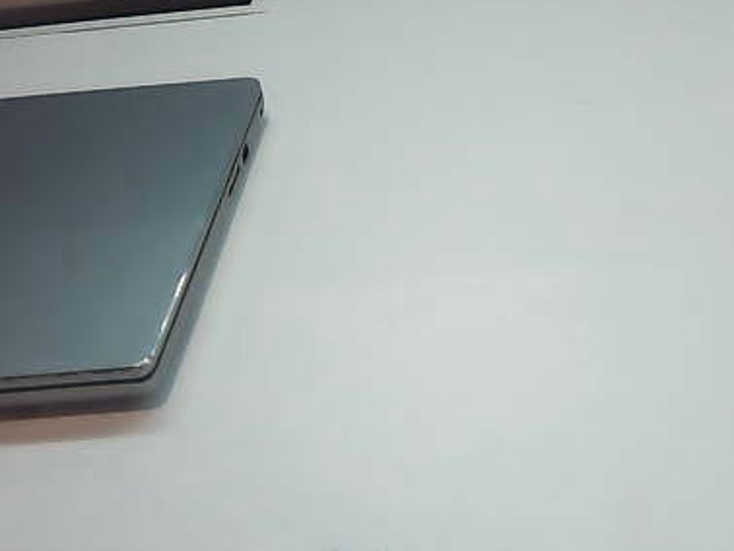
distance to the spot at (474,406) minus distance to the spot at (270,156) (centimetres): -15.9
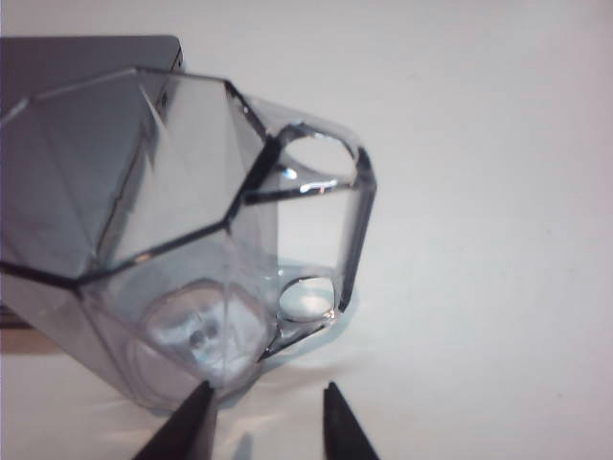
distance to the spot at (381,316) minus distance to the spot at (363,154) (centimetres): -7.0
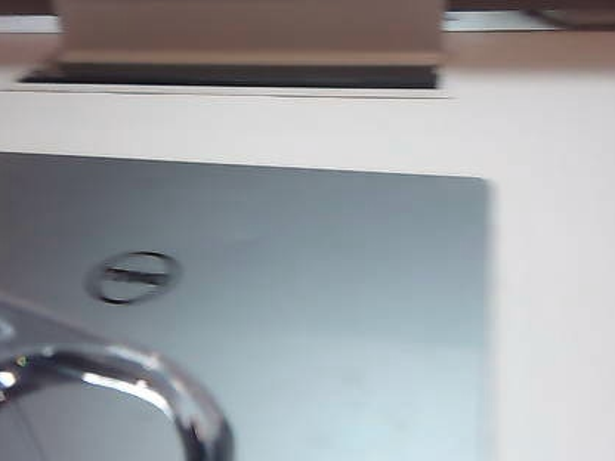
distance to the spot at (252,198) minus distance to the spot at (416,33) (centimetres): -22.5
